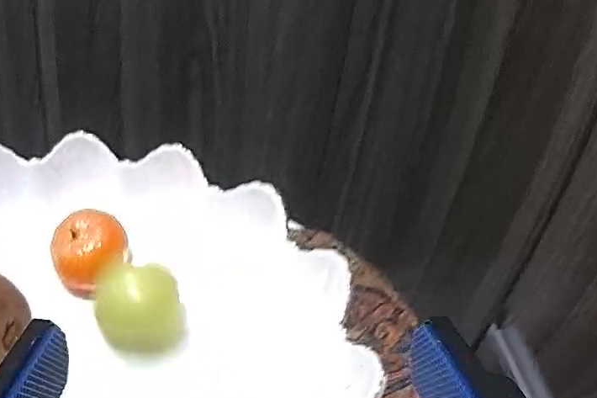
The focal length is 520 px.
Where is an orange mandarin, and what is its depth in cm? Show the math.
Location: (90, 249)
Endpoints: (58, 279), (114, 217)
Size in the image = √((114 − 58)² + (279 − 217)²) = 84 px
True size ≈ 4.8 cm
Distance from the camera = focal length × true size / size in the image = 520 × 4.8 / 84 = 29.7 cm
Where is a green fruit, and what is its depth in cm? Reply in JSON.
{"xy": [140, 306], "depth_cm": 24.7}
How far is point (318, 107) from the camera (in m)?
0.700
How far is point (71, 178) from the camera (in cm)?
31.1
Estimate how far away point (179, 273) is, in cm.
29.5
